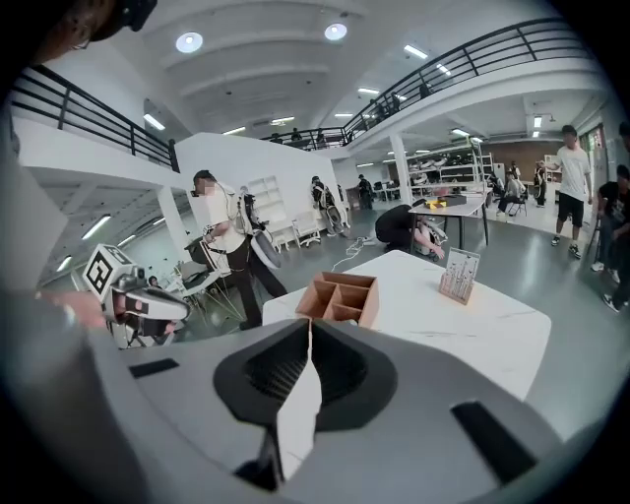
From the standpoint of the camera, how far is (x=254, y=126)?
19.200 ft

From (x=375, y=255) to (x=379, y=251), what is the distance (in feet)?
0.505

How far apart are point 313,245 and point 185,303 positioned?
3430 millimetres

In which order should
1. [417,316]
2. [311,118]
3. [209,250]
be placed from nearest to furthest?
[417,316] → [209,250] → [311,118]

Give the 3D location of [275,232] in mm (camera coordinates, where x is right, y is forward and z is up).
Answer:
(-969, 3730, 394)

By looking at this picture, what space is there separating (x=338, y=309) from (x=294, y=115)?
8838 millimetres

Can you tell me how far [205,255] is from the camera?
241.0 cm

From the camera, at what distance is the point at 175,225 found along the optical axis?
241.5 centimetres

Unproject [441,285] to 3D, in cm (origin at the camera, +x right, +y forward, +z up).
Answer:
(40.5, 37.4, -11.9)

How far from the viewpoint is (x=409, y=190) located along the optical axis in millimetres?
3849

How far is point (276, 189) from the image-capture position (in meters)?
3.603

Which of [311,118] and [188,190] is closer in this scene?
[188,190]

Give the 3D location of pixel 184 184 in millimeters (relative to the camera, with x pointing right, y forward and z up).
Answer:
(-3178, 2832, 1577)

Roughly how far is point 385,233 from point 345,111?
25.881 ft

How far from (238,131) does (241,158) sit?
4595 millimetres

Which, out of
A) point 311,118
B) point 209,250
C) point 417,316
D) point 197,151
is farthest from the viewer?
point 311,118

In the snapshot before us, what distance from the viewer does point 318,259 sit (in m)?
2.805

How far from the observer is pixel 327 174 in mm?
4074

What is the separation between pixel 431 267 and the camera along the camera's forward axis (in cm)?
50.2

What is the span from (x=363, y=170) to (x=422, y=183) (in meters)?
3.043

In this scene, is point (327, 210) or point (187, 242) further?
point (327, 210)

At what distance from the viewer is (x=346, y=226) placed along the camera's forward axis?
4.095m

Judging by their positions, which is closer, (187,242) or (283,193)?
(187,242)
